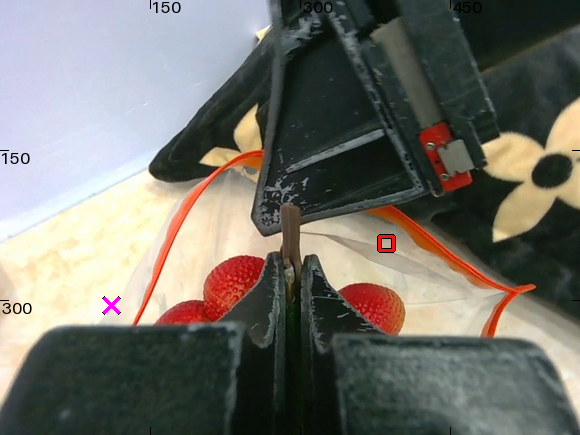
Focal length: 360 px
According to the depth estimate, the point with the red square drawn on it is 18 in from the camera.
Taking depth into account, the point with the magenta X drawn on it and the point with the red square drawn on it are 14 in apart.
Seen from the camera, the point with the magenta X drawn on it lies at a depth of 17 in.
